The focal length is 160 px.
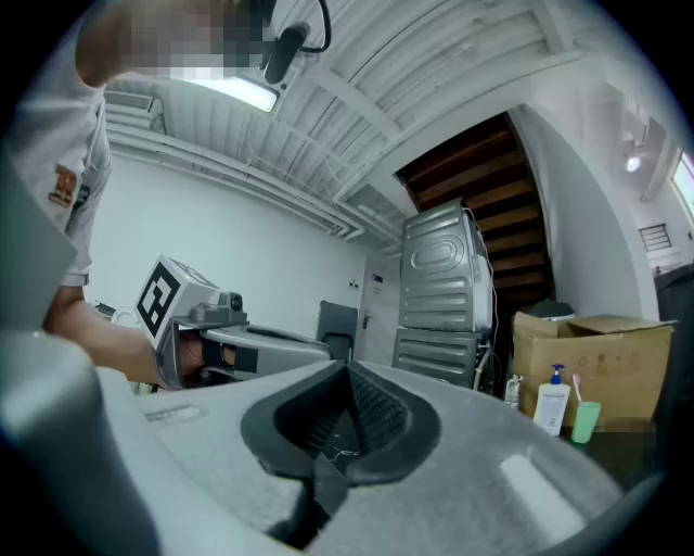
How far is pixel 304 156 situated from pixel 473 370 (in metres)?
2.569

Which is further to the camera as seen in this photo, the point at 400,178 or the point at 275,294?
the point at 275,294

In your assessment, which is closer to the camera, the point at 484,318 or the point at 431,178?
the point at 484,318

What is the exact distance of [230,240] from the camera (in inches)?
69.69

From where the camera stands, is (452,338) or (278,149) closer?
(452,338)

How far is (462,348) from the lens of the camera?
27.61 inches

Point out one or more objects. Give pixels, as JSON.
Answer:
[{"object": "pump bottle", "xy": [552, 401]}]

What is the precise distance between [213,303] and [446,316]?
3.253 ft

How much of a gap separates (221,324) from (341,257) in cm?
269.2

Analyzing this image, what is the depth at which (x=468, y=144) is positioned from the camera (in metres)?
1.100

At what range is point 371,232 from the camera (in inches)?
122.32

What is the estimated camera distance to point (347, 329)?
2430 millimetres

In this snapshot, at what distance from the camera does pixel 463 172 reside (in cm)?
135.1

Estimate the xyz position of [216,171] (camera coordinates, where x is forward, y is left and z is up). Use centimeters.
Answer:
(156.1, 172.2, 137.0)

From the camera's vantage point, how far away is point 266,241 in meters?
2.062

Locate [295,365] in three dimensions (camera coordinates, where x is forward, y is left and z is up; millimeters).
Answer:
(109, 39, -66)

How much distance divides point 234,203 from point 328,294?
74.02 inches

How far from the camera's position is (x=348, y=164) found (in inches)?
70.31
